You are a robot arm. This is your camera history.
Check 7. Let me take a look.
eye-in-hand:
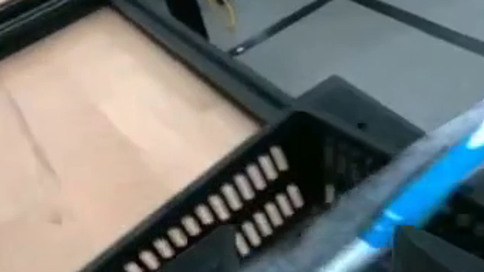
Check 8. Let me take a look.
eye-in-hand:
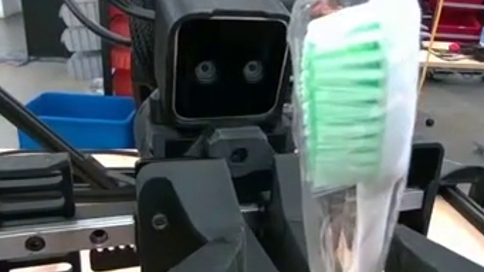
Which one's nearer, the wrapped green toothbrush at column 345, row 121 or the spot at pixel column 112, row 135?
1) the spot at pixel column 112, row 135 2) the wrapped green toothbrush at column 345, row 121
2) the wrapped green toothbrush at column 345, row 121
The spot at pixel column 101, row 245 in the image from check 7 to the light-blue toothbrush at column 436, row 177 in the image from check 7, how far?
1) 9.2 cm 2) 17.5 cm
2) 17.5 cm
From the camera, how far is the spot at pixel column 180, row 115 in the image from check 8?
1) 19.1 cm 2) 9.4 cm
1) 19.1 cm
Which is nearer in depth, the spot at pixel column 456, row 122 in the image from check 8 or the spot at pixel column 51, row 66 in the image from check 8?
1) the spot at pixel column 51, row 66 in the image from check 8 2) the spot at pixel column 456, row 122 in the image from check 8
2) the spot at pixel column 456, row 122 in the image from check 8
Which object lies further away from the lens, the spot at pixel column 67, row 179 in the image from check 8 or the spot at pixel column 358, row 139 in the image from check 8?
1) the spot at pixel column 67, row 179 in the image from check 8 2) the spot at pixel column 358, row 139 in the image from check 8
1) the spot at pixel column 67, row 179 in the image from check 8
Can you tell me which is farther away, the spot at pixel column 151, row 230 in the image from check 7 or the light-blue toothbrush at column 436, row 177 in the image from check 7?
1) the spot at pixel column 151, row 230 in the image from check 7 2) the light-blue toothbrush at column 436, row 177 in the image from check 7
1) the spot at pixel column 151, row 230 in the image from check 7
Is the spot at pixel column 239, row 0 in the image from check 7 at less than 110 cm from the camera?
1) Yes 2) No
2) No
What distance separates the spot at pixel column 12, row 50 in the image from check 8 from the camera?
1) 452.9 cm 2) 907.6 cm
1) 452.9 cm
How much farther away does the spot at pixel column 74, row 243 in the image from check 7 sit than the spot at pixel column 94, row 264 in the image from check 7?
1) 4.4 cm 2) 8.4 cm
2) 8.4 cm
